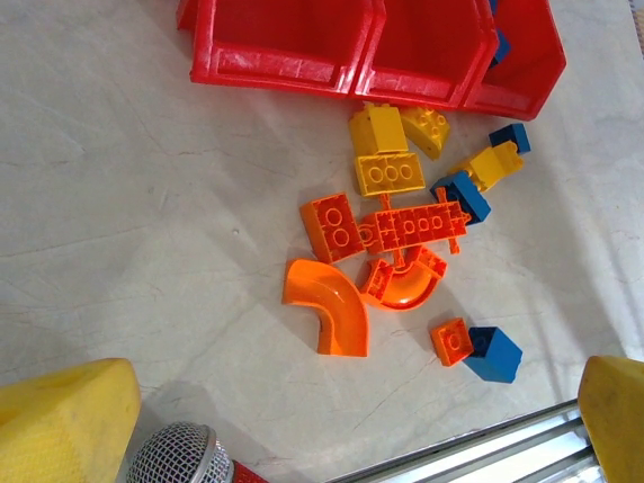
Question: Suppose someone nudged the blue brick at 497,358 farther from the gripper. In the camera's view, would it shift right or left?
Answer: Right

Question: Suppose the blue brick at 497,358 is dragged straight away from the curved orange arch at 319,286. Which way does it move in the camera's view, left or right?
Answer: Right

